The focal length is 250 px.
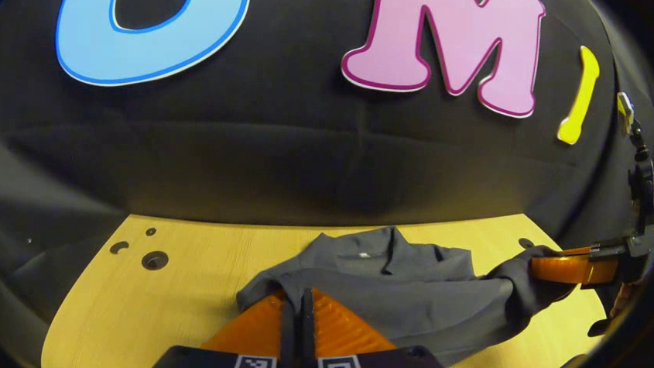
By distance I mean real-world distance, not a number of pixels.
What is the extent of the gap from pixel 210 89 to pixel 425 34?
0.848 feet

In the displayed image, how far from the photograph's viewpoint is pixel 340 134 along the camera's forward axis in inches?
12.06

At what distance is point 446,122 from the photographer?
1.015 ft

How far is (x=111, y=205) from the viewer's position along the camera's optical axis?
34.4 centimetres

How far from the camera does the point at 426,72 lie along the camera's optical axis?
0.834 feet

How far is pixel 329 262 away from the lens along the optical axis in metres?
0.387

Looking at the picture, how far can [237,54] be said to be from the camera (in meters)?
0.217

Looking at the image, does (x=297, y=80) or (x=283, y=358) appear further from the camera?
(x=297, y=80)

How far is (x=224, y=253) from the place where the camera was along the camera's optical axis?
1.303 ft

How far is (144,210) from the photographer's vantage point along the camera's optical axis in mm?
367

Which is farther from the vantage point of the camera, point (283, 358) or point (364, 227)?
point (364, 227)

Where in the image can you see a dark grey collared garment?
(401, 283)

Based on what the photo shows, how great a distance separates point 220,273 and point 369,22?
453 millimetres

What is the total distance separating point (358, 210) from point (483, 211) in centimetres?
31.3

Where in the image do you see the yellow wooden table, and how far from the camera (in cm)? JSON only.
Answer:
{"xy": [152, 306], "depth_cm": 26.2}

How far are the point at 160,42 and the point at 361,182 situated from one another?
0.343 metres

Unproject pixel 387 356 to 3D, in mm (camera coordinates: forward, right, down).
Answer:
(64, 23, 67)

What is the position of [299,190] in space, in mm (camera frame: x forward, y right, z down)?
(368, -41, 11)

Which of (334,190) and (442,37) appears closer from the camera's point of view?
(442,37)
